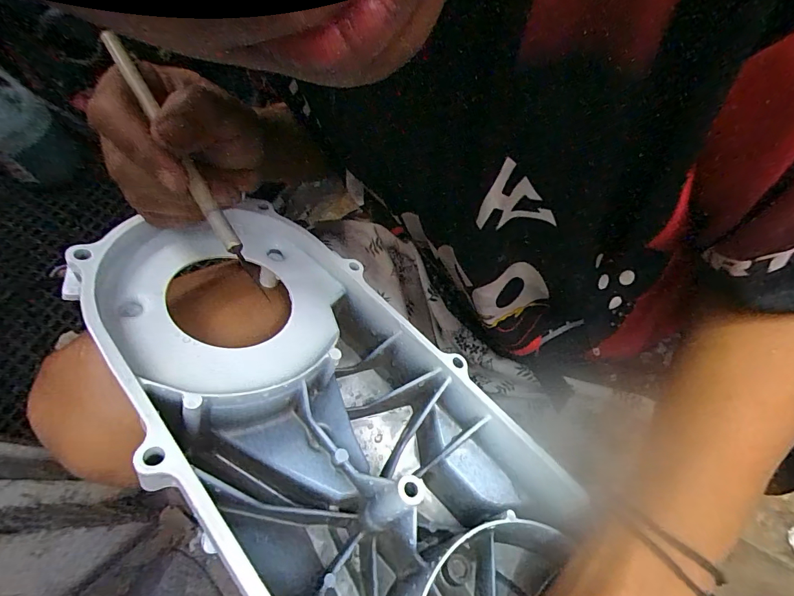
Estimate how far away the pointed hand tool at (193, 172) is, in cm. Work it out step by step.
Edges: (100, 34), (269, 291)
Actual size parallel to the image plane ≈ 14.5 cm
Apparent size = √((269 - 100)² + (291 - 34)²) = 308 px
Focal length ≈ 420 px
Depth = focal length × actual size / apparent size = 420 × 14.5 / 308 = 19.8 cm
